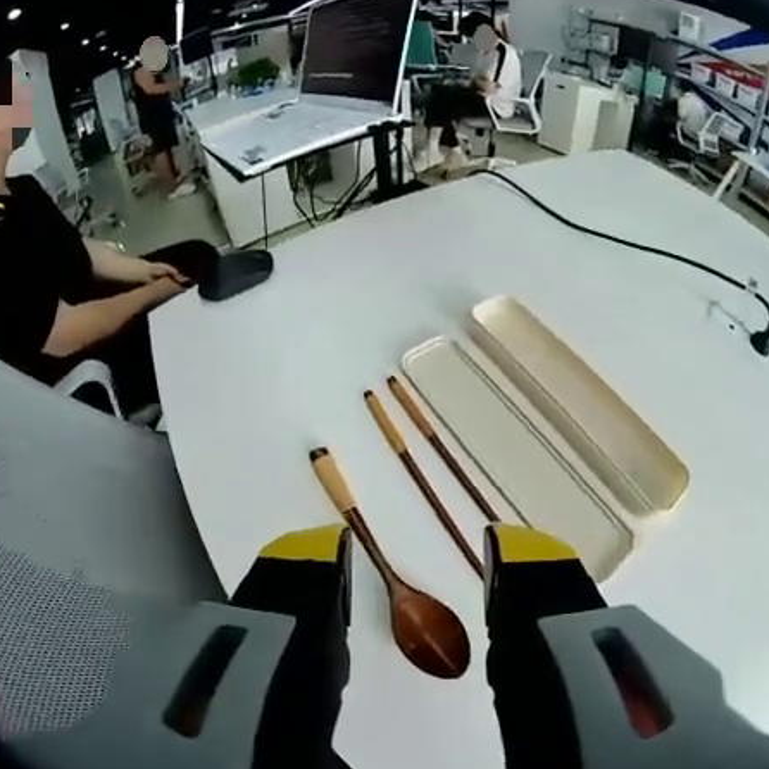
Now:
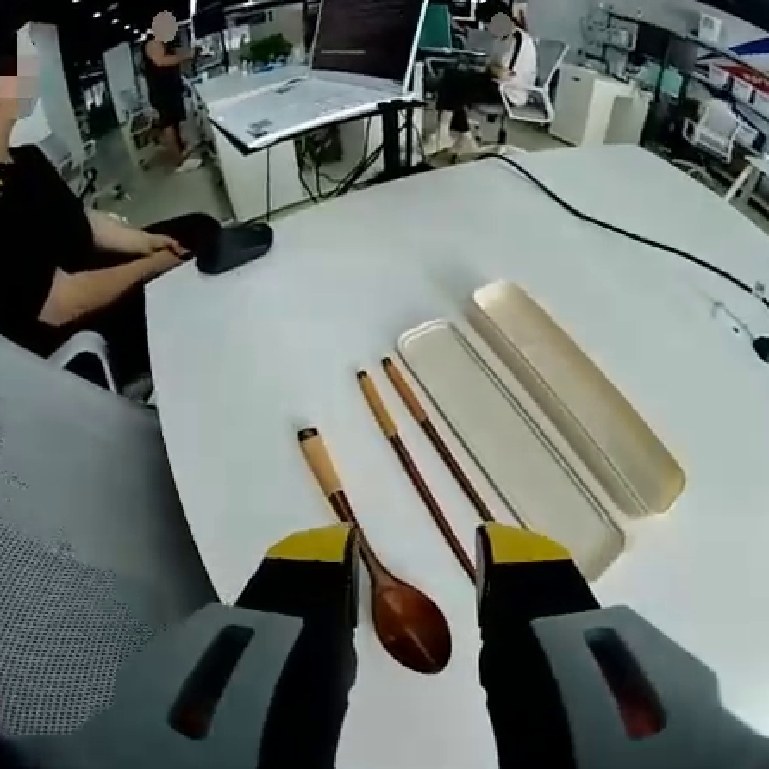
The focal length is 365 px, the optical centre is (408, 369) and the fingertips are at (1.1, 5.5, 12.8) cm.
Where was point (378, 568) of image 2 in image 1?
[394, 579]
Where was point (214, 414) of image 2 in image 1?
[225, 439]
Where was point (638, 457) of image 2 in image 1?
[642, 457]
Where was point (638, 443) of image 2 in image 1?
[641, 444]
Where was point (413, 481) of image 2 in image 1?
[425, 494]
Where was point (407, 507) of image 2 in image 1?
[420, 520]
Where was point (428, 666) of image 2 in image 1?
[448, 671]
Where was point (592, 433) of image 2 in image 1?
[594, 437]
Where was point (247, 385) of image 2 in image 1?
[256, 409]
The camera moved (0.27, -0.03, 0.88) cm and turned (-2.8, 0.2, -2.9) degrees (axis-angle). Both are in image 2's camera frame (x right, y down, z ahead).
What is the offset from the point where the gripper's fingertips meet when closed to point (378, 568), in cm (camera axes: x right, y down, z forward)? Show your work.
Match in image 1: (394, 579)
Lens distortion: too large to triangulate
Depth ≈ 20.2 cm
Right of the camera ≈ -1.9 cm
Down from the camera ≈ 12.4 cm
From the fingertips = (right, down, depth) - fingertips = (-1.9, 12.4, 20.2) - (1.1, 5.5, 12.8) = (-3.0, 6.9, 7.4) cm
If I closed now, would that point be between the fingertips? no
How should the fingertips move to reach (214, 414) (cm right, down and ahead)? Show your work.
Match in image 1: (225, 439)
Lens distortion: too large to triangulate
Depth ≈ 27.2 cm
Right of the camera ≈ -16.2 cm
Down from the camera ≈ 3.8 cm
From the fingertips = (right, down, depth) - fingertips = (-16.2, 3.8, 27.2) - (1.1, 5.5, 12.8) = (-17.3, -1.7, 14.4) cm
If I closed now, would that point be between the fingertips? no
